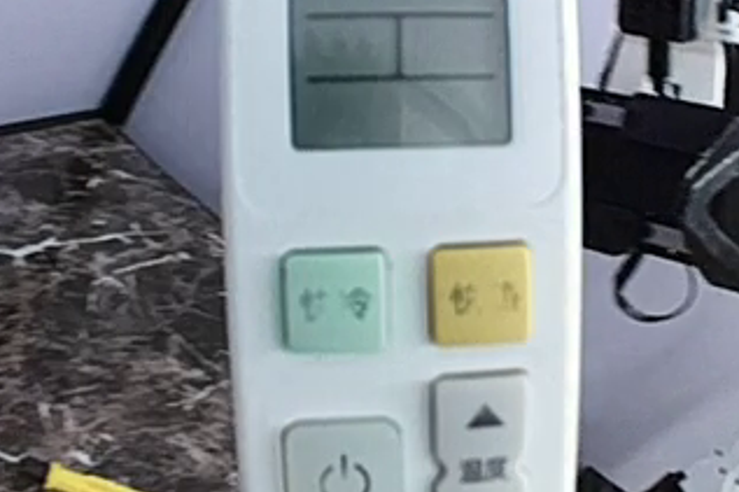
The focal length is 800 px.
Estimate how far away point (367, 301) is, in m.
0.082
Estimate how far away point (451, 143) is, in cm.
8.3
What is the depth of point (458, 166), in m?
0.084
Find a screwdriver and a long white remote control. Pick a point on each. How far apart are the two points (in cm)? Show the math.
Screwdriver: at (96, 490), depth ~ 46.4 cm
Long white remote control: at (402, 117), depth ~ 8.3 cm
Gap across the image ~ 28.2 cm
Depth gap = 46.4 - 8.3 = 38.1 cm
Total distance = sqrt(gap across the image**2 + depth gap**2) = sqrt(28.2**2 + 38.1**2) = 47.4 cm
